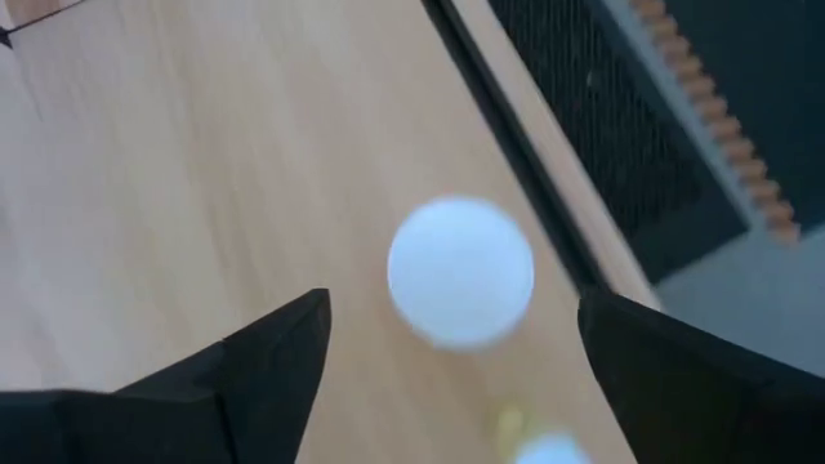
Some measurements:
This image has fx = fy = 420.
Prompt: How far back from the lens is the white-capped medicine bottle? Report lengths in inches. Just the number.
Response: 4.8

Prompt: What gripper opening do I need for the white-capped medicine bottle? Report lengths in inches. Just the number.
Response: 1.7

